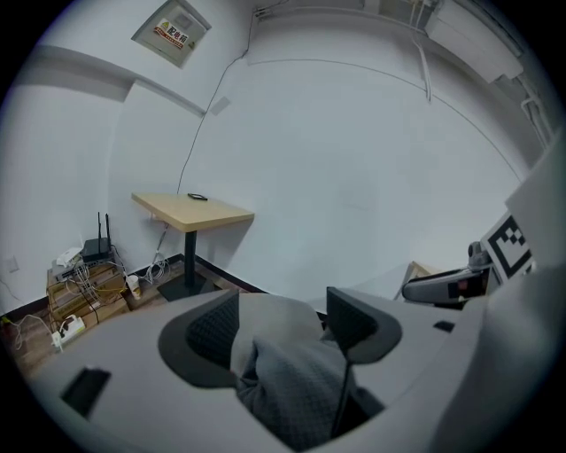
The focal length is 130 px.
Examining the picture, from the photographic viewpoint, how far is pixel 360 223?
2.446ft

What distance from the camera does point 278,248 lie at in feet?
3.030

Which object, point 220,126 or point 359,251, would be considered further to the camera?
point 220,126

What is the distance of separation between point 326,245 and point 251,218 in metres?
0.541

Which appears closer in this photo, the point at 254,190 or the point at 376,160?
the point at 376,160

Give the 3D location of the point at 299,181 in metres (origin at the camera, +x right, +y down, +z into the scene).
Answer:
(0.105, -0.283, 0.803)

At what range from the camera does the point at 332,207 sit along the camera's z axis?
0.778m

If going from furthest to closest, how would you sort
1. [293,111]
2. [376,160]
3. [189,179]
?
[189,179], [293,111], [376,160]

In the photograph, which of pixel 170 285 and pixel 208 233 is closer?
pixel 170 285

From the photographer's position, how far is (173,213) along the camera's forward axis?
0.433 metres

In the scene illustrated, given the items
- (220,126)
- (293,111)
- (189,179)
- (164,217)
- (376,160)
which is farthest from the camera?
(189,179)

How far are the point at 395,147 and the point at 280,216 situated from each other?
866 millimetres

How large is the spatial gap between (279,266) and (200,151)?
1162 millimetres

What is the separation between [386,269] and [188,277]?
1.354 m

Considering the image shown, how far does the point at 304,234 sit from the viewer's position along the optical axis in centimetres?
85.6

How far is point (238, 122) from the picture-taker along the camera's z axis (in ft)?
2.736

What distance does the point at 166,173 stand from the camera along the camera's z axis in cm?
74.3

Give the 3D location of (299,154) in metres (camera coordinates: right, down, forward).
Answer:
(0.105, -0.450, 0.772)

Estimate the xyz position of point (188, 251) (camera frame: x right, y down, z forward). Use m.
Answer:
(-0.609, 0.161, 0.746)

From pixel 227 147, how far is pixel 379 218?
117.2 cm

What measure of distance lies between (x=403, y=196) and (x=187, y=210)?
1.175 m

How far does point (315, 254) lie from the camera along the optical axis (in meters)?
0.859

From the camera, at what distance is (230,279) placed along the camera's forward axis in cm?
107.7
